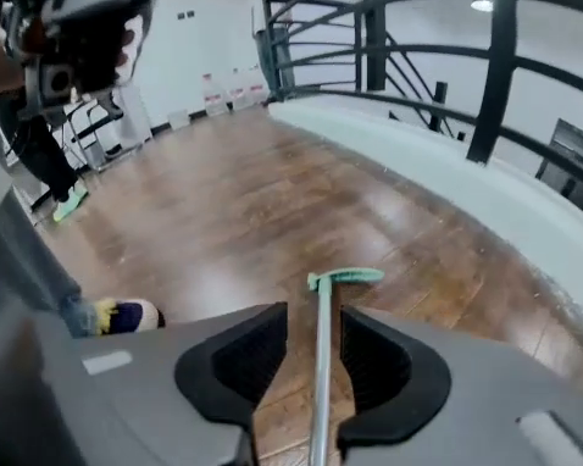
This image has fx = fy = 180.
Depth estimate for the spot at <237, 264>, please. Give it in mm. The depth is 380 mm.
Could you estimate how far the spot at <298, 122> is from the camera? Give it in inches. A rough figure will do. Maybe 40 in.
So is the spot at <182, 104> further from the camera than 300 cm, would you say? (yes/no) no
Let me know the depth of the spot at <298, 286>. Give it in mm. Somewhere near 323 mm.
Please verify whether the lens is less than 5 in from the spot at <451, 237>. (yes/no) no
